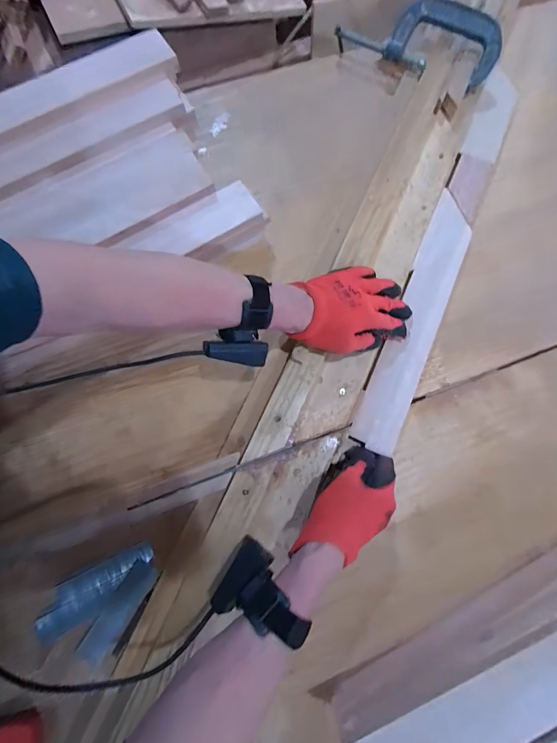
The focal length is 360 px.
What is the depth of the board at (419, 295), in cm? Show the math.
Endpoints: (456, 206), (369, 449)
True span ≈ 36.4 cm
Apparent span = √((456 - 369)² + (449 - 206)²) = 258 px
Depth = focal length × true span / apparent span = 360 × 36.4 / 258 = 50.8 cm
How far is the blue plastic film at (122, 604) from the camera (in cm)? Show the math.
Endpoints: (151, 560), (87, 661)
True span ≈ 13.6 cm
Apparent span = √((151 - 87)² + (661 - 560)²) = 120 px
Depth = focal length × true span / apparent span = 360 × 13.6 / 120 = 40.8 cm
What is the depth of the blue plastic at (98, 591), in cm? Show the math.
Endpoints: (34, 623), (152, 562)
True span ≈ 15.4 cm
Apparent span = √((152 - 34)² + (623 - 562)²) = 133 px
Depth = focal length × true span / apparent span = 360 × 15.4 / 133 = 41.7 cm
